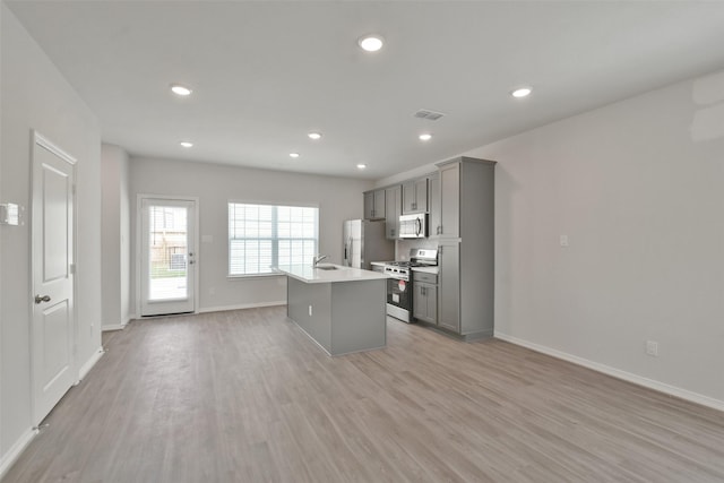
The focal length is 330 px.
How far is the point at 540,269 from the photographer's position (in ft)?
13.0

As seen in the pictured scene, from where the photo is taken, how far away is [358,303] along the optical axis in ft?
12.8

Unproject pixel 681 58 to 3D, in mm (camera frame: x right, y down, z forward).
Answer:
(2363, -1355, 2436)

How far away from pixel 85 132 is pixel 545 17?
13.3ft

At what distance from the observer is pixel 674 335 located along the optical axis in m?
2.85

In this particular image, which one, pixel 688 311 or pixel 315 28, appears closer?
pixel 315 28

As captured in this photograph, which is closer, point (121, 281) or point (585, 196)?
point (585, 196)

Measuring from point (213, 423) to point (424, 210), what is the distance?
3996 mm

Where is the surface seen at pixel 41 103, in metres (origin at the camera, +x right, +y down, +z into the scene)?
(-2.29, -0.98, 2.35)

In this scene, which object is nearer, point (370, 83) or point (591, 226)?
point (370, 83)

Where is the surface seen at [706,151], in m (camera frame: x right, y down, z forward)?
(2.80, -0.74, 2.68)

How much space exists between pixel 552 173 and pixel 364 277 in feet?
8.15

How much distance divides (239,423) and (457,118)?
11.6 feet

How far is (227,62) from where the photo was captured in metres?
2.50

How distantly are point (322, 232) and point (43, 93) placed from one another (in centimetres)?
486

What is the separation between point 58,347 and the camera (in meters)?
2.65

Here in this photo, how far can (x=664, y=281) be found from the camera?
9.55 feet

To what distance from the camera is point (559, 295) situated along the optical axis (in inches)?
147

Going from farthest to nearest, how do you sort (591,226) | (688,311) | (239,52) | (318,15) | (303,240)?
(303,240), (591,226), (688,311), (239,52), (318,15)

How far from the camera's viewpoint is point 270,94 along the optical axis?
305cm

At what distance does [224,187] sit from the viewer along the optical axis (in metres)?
6.01

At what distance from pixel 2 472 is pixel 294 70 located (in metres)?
3.13

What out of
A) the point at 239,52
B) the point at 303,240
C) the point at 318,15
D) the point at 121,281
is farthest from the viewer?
the point at 303,240
